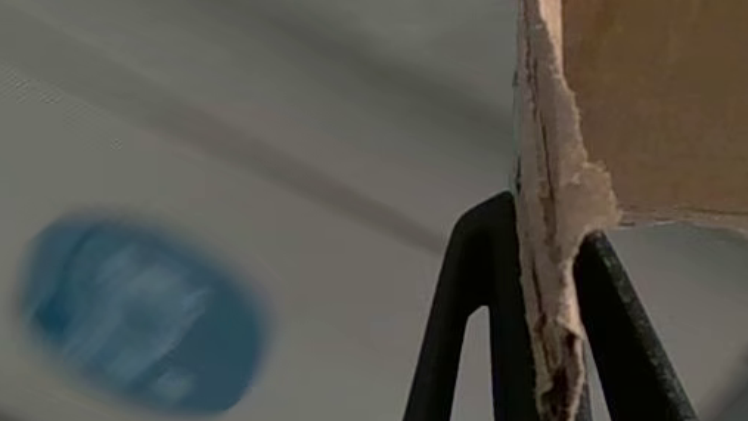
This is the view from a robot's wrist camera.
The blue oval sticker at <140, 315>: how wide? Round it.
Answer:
approx. 9 cm
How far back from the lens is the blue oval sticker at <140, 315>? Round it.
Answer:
approx. 36 cm
